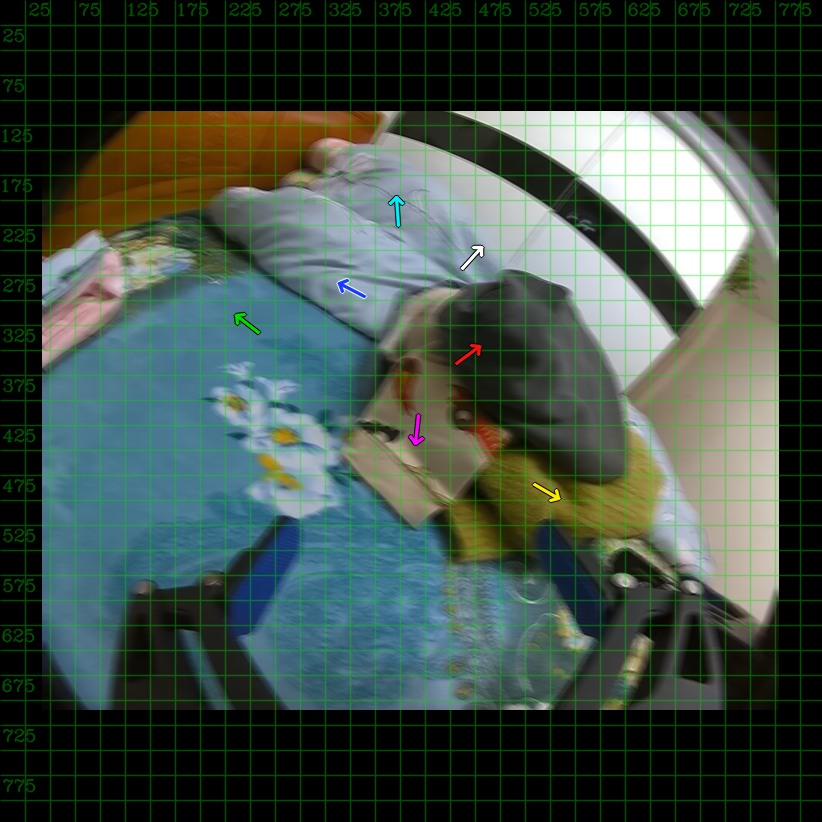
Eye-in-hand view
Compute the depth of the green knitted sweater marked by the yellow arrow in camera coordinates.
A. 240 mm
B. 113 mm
A
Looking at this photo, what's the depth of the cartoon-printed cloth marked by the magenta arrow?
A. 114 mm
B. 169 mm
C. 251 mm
C
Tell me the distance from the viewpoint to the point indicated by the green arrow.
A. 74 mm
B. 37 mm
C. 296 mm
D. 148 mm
C
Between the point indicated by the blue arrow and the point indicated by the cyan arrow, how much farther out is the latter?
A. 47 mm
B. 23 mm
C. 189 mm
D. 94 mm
C
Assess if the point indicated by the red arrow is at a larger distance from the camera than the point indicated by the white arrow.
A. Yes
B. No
B
